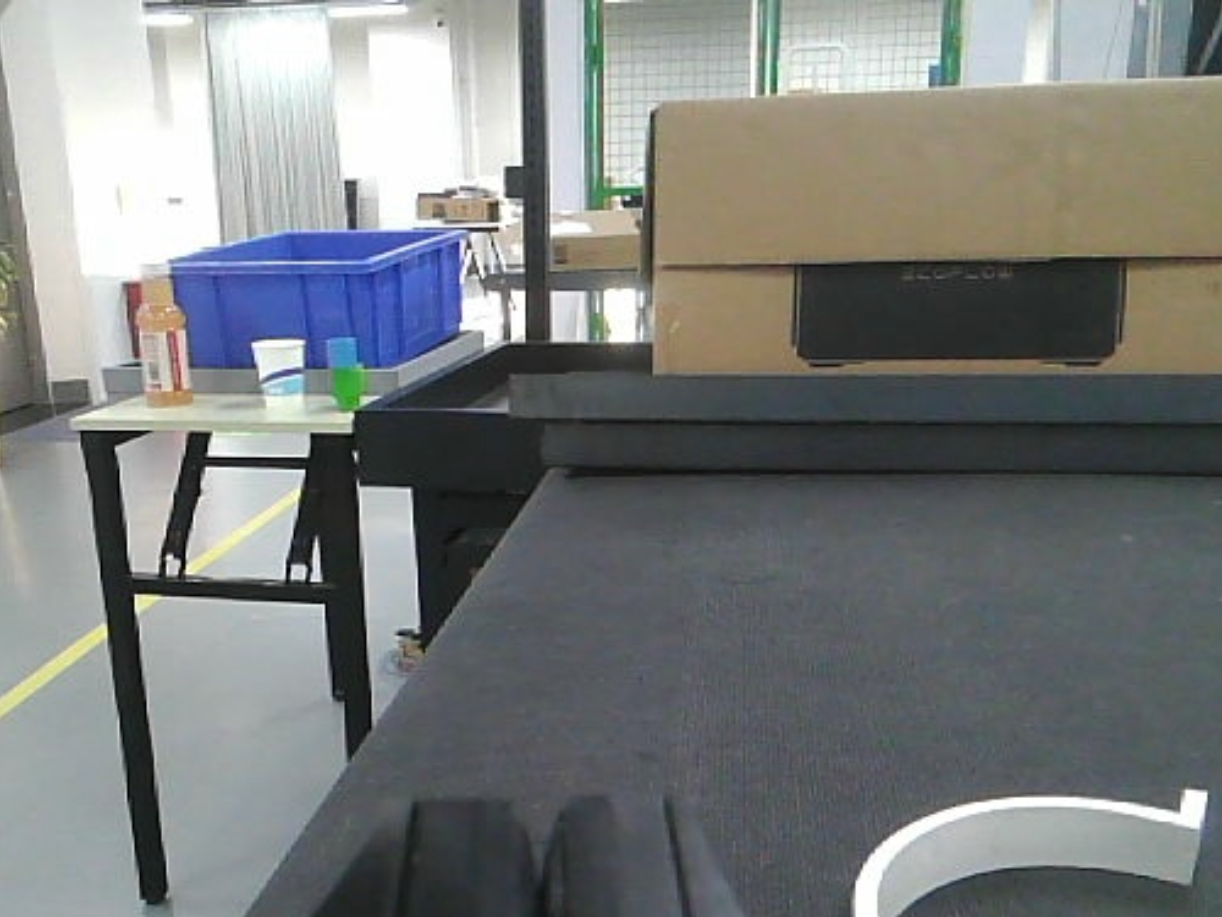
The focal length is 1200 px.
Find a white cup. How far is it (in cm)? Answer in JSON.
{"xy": [277, 365], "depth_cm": 162.8}
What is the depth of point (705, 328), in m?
1.004
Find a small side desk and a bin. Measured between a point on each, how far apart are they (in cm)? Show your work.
Small side desk: at (226, 416), depth ≈ 160.7 cm
Bin: at (314, 294), depth ≈ 169.4 cm
Gap in the image plane ≈ 20.7 cm
Depth gap = 169.4 − 160.7 = 8.7 cm
Distance = √(gap in the image plane² + depth gap²) = √(20.7² + 8.7²) = 22.5 cm
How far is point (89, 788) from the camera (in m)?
2.227
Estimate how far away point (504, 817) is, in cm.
10.2
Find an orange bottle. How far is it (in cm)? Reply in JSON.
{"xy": [160, 341], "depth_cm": 166.6}
